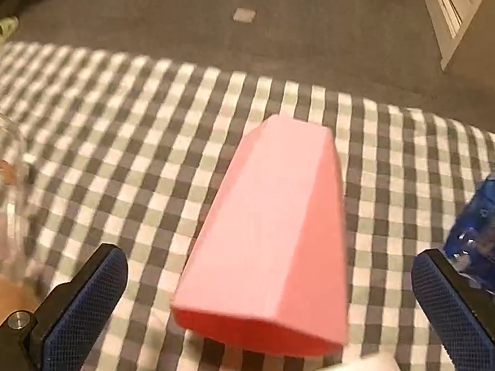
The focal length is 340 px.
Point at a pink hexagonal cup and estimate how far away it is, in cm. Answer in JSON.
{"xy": [263, 276], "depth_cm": 10.0}
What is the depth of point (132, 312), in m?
0.141
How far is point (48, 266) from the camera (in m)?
0.145
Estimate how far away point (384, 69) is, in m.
1.080
